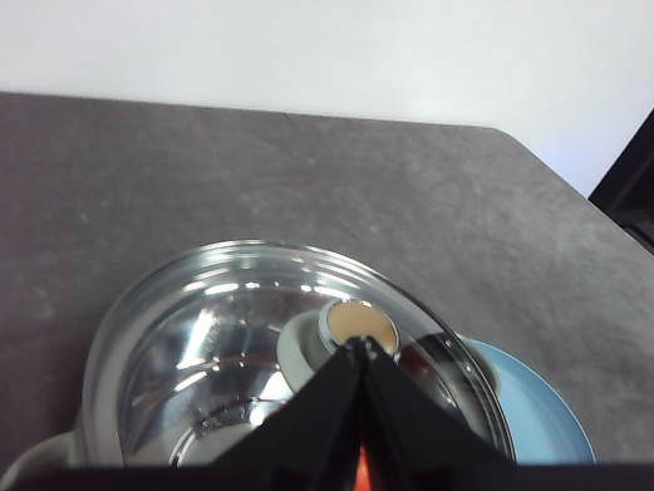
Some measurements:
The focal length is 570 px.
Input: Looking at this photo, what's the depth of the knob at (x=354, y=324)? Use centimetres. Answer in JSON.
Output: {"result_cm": 29.2}
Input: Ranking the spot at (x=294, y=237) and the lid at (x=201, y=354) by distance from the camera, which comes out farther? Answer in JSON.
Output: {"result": "spot at (x=294, y=237)"}
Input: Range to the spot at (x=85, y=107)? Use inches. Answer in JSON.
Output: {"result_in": 27.9}
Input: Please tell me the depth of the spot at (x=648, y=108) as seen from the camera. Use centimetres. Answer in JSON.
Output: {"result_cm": 138.4}
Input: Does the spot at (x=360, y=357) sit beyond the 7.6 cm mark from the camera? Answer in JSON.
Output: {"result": true}
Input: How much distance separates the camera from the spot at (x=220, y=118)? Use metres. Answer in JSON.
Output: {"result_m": 0.804}
